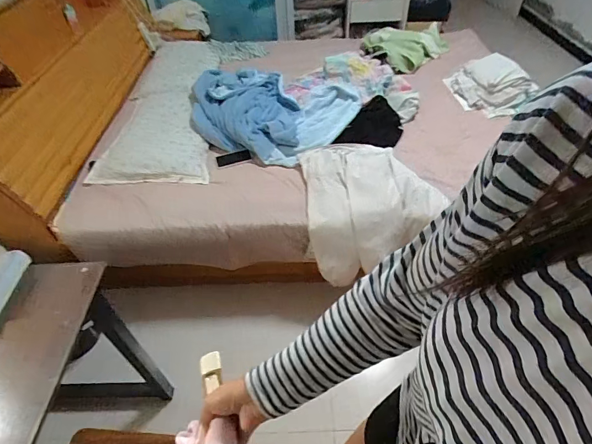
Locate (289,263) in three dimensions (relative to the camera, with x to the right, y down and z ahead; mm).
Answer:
(-27, 172, 1519)

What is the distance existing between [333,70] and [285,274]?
3.574 ft

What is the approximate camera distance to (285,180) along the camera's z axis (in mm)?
1511

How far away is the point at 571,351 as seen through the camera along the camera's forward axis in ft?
0.585

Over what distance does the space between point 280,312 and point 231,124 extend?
91.2 centimetres

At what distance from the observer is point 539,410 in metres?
0.189

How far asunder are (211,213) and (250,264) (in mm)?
267

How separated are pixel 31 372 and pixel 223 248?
0.775 meters

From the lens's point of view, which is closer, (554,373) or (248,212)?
(554,373)

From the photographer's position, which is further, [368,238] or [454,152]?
[454,152]

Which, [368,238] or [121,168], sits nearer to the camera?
[368,238]

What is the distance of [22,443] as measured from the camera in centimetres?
125.3

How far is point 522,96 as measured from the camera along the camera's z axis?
5.792ft

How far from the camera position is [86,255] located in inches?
56.91

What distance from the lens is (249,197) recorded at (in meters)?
1.442

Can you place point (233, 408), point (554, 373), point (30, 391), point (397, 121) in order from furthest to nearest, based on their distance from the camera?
point (397, 121) > point (30, 391) > point (233, 408) > point (554, 373)

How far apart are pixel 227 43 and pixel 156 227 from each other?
154.4cm

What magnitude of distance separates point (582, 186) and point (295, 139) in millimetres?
1461

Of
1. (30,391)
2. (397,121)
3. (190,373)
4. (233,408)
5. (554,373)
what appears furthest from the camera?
(397,121)

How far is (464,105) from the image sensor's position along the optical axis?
1.837 m

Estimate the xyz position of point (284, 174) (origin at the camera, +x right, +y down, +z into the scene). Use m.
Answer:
(-0.048, -0.202, 1.537)

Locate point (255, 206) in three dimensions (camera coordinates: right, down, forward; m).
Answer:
(-0.156, -0.059, 1.411)

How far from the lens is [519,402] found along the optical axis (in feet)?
0.658
